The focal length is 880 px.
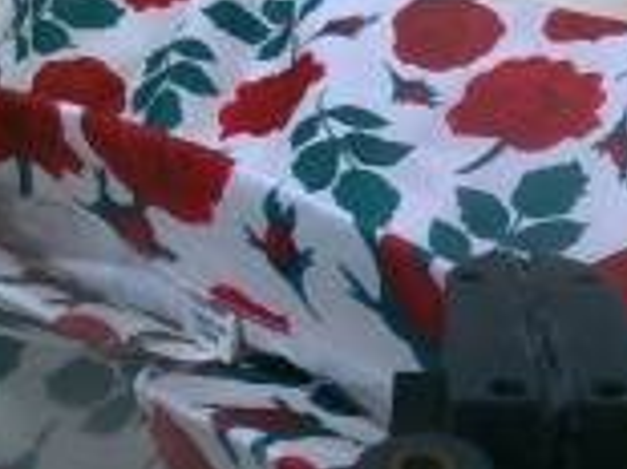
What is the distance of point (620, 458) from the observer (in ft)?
0.25

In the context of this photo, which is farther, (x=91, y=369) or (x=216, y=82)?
(x=216, y=82)

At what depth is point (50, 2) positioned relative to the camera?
0.29 meters

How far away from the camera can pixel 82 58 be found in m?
0.28

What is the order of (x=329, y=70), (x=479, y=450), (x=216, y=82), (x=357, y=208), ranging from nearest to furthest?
(x=479, y=450) < (x=357, y=208) < (x=329, y=70) < (x=216, y=82)

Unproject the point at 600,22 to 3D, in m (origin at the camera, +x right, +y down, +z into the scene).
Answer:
(0.076, -0.056, 0.225)

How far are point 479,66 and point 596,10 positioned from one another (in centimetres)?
5.8

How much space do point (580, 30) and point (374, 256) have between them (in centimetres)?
11.2

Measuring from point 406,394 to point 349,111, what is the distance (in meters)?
0.15

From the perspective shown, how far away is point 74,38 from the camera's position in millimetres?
286

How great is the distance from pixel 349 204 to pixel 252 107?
0.205ft

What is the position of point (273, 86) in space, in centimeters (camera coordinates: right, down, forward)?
(-1.0, -4.2, 25.8)

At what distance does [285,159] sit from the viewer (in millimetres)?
230

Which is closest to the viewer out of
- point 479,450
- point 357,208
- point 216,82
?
point 479,450

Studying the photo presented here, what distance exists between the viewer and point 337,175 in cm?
21.6

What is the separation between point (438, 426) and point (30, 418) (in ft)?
0.50

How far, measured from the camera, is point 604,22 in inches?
8.86

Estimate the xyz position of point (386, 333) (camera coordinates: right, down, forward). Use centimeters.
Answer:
(1.3, 1.7, 15.4)

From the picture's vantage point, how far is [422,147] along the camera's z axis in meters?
0.22

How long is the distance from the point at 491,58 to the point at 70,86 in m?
0.13

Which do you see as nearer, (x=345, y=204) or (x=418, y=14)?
(x=345, y=204)

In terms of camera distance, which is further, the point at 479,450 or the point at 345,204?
the point at 345,204

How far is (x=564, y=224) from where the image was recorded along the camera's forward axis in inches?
7.51
